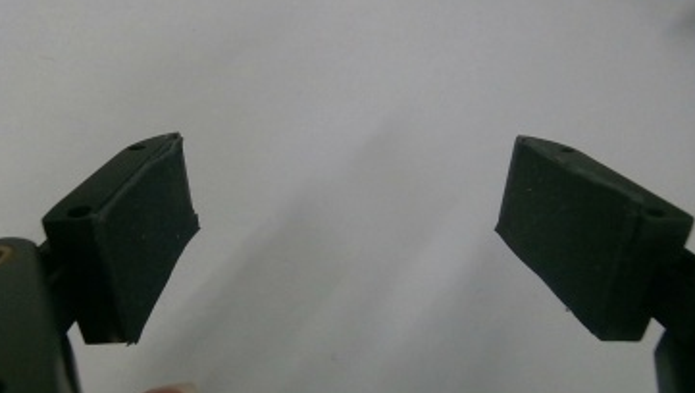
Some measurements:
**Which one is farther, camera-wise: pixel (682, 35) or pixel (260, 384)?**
Pixel (682, 35).

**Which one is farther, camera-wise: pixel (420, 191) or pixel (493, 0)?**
Pixel (493, 0).

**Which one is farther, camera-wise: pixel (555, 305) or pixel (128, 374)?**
Pixel (555, 305).

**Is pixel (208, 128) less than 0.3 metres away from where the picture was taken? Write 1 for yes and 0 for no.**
1

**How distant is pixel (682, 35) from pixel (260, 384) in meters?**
0.240 metres or so.

